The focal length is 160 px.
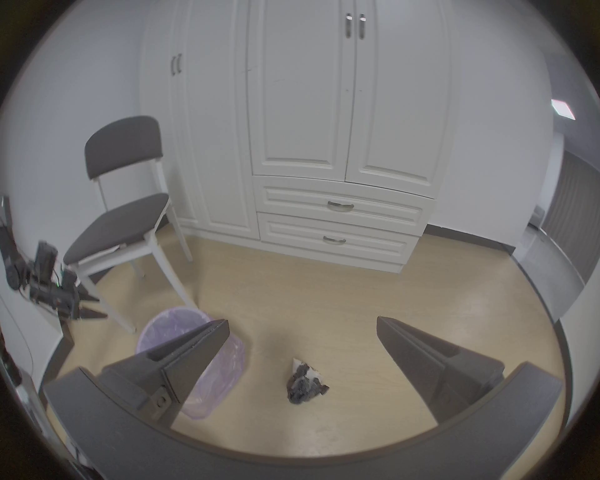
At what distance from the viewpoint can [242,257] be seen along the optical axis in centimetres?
90.0

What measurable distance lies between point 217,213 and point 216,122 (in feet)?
1.584

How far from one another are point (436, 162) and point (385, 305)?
63.4 cm

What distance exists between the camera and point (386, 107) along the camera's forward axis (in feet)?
1.370

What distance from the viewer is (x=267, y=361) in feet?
1.545

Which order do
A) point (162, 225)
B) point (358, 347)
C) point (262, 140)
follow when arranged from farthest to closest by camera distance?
1. point (162, 225)
2. point (262, 140)
3. point (358, 347)

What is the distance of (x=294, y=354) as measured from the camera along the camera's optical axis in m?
0.495

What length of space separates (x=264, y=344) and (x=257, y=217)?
0.581 metres

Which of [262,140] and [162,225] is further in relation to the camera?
[162,225]

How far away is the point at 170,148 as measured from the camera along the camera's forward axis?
0.678 metres

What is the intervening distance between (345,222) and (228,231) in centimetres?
67.2

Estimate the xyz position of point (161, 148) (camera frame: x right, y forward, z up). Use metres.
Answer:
(-0.589, 0.496, 0.389)

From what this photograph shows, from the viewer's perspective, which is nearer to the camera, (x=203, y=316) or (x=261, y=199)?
(x=203, y=316)

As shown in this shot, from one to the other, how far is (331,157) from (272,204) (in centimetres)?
33.3

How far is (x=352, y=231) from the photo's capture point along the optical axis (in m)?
0.729

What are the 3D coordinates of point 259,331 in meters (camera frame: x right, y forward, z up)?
(-0.155, 0.562, -0.347)

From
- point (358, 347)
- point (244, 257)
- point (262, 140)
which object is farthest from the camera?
point (244, 257)

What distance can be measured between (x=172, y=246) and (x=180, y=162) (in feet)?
1.888

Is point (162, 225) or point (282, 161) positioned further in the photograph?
point (162, 225)

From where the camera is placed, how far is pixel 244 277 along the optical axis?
78.1cm

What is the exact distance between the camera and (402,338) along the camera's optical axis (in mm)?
64

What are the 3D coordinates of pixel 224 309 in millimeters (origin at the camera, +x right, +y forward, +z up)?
(-324, 626, -293)

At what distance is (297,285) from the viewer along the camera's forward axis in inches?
29.64
